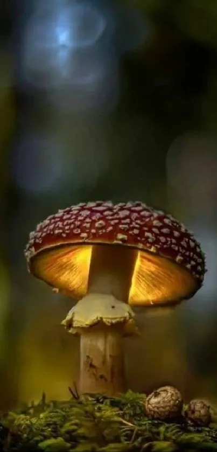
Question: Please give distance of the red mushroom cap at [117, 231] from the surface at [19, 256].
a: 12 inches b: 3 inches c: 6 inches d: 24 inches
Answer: b: 3 inches

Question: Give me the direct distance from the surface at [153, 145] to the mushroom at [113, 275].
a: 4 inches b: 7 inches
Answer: a: 4 inches

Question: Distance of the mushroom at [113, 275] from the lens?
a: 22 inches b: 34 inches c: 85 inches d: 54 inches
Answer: a: 22 inches

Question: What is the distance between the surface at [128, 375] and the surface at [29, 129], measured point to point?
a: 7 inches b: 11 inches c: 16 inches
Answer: a: 7 inches

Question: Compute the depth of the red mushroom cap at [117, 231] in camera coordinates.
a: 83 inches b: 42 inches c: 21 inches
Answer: c: 21 inches

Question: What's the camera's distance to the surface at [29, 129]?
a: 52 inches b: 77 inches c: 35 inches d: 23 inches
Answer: d: 23 inches

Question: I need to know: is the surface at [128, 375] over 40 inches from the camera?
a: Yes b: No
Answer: b: No

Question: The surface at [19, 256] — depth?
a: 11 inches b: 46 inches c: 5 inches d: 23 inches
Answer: d: 23 inches

